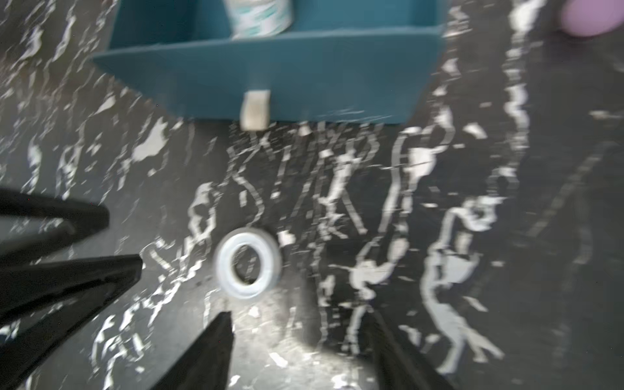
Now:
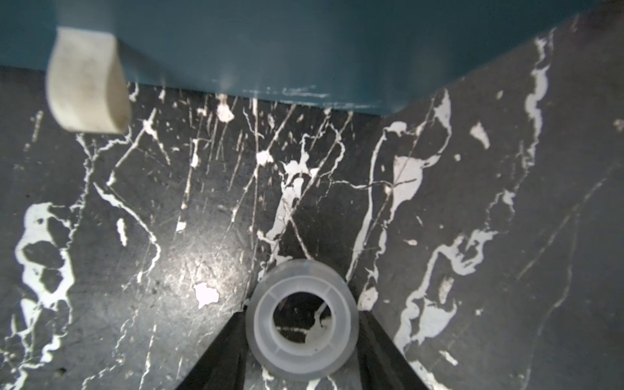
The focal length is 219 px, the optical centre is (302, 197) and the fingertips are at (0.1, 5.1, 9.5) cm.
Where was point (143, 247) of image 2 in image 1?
[253, 207]
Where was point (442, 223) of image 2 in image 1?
[452, 191]
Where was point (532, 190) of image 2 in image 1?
[530, 166]
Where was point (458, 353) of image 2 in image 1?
[484, 300]
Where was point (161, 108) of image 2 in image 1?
[273, 131]
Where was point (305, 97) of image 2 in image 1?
[350, 114]
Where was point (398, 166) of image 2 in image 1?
[413, 154]
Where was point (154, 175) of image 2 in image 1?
[264, 166]
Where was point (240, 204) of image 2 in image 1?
[309, 181]
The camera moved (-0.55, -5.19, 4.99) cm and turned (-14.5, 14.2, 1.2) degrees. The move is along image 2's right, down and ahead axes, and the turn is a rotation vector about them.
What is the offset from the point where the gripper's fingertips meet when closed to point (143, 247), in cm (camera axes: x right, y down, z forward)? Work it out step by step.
Same point in image 1: (253, 207)
Lens distortion: small
Corrected for the turn = (253, 207) rotated by (14.5, -14.2, -1.2) degrees = (189, 151)
Shift in y = 151 − 247 = -96 px
Pixels from centre = 151 − 197 = -46 px
Depth = (focal length × move down − pixels from centre × move ahead) / shift = (219 × (-5.19) − (-46) × 4.99) / (-96) = (-1136.61 − (-229.54)) / (-96) = -907.07 / (-96) = 9.4 cm
Right of the camera ≈ -6.8 cm
Down from the camera ≈ 2.0 cm
Offset = (right, down, depth) − fingertips = (-6.8, 2.0, 9.4) − (0.1, 5.1, 9.5) = (-6.9, -3.1, -0.1) cm
Between the fingers? no
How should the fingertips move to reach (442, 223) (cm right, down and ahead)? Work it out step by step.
Same point in image 1: (452, 191)
Lens distortion: small
Corrected for the turn = (452, 191) rotated by (14.5, -14.2, -1.2) degrees = (386, 136)
Shift in y = 136 − 223 = -87 px
Pixels from centre = 136 − 197 = -61 px
Depth = (focal length × move down − pixels from centre × move ahead) / shift = (219 × (-5.19) − (-61) × 4.99) / (-87) = (-1136.61 − (-304.39)) / (-87) = -832.22 / (-87) = 9.6 cm
Right of the camera = (x − centre x) × depth / focal length = (442 − 302) × 9.6 / 219 = 6.1 cm
Down from the camera = (y − centre y) × depth / focal length = (223 − 197) × 9.6 / 219 = 1.1 cm
Offset = (right, down, depth) − fingertips = (6.1, 1.1, 9.6) − (0.1, 5.1, 9.5) = (6.0, -4.0, 0.1) cm
Between the fingers? no
